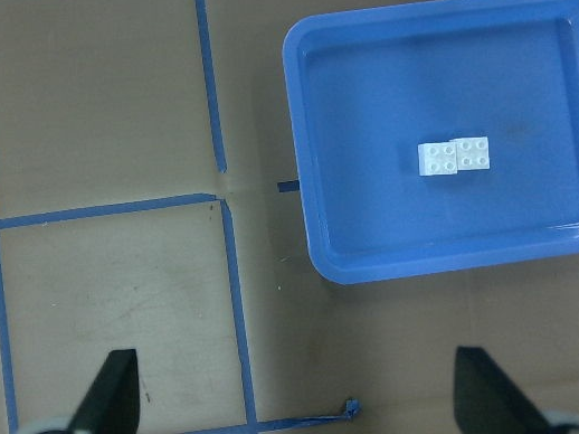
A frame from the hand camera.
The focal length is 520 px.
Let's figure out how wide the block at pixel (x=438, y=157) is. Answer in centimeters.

I'd estimate 3.6 centimeters.

